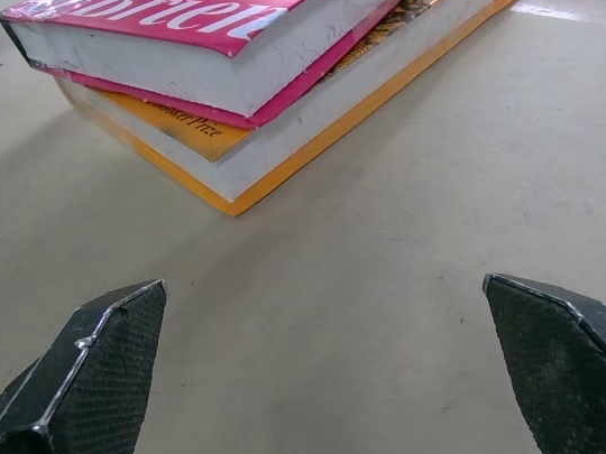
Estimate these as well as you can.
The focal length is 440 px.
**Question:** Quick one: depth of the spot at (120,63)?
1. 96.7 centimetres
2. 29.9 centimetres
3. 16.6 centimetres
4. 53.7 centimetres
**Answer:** 3

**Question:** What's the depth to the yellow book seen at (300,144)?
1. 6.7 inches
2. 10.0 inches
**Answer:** 1

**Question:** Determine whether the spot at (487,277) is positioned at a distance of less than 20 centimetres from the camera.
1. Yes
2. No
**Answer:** 1

